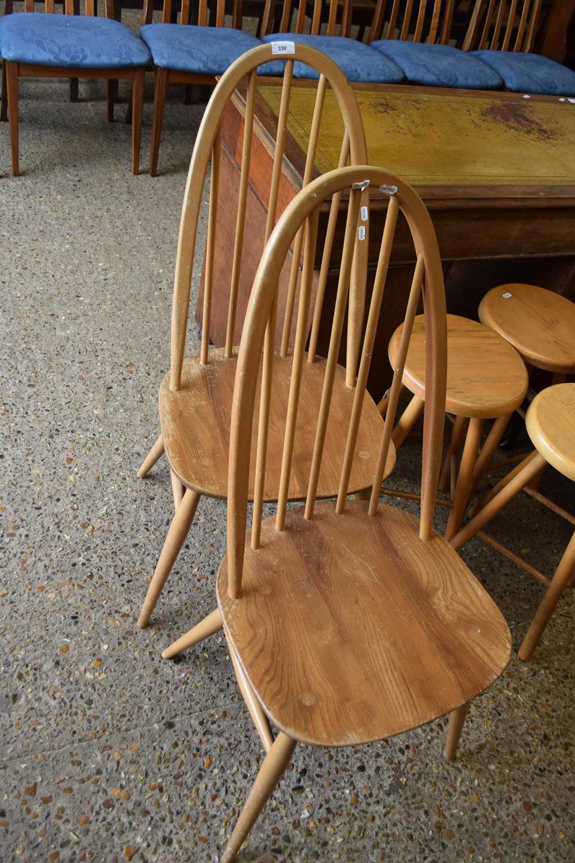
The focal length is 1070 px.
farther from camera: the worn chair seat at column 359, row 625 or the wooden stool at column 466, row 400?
The wooden stool
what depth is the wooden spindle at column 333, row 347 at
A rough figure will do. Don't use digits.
One hundred forty-two centimetres
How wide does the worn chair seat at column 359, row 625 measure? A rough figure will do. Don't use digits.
Forty centimetres
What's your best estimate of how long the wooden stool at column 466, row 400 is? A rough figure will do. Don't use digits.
Thirty-eight centimetres
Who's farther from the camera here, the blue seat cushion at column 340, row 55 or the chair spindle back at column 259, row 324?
The blue seat cushion
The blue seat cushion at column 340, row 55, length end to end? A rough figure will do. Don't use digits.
Forty-two centimetres
